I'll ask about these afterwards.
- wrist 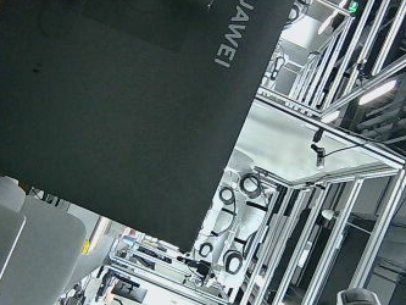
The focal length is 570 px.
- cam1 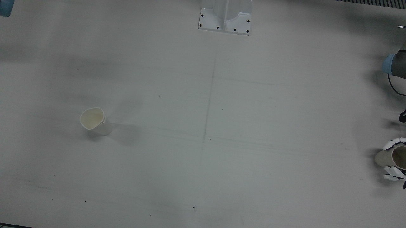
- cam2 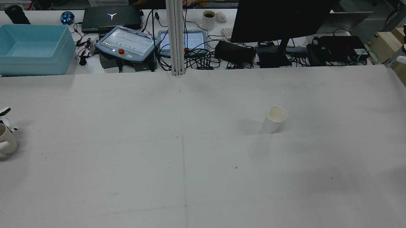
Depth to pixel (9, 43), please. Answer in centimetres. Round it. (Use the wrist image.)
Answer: 68cm
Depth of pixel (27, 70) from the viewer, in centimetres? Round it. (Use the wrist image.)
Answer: 68cm
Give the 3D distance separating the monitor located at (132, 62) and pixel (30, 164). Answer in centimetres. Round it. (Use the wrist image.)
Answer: 17cm
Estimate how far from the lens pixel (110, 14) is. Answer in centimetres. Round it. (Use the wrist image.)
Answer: 67cm
